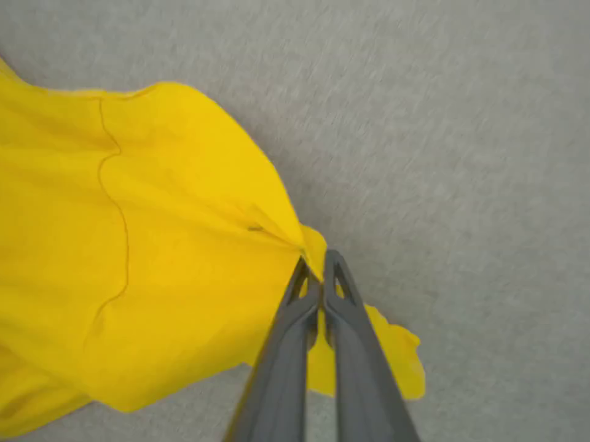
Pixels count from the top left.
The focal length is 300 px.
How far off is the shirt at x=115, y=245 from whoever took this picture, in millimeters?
161 millimeters.
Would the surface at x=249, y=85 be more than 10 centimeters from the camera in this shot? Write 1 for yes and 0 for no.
1
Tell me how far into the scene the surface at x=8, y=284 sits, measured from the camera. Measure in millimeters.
159 millimeters.
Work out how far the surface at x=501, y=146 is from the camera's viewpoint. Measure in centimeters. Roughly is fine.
17 centimeters.
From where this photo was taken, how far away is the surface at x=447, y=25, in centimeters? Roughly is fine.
19 centimeters.
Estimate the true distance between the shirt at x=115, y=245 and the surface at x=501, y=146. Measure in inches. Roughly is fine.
9 inches.
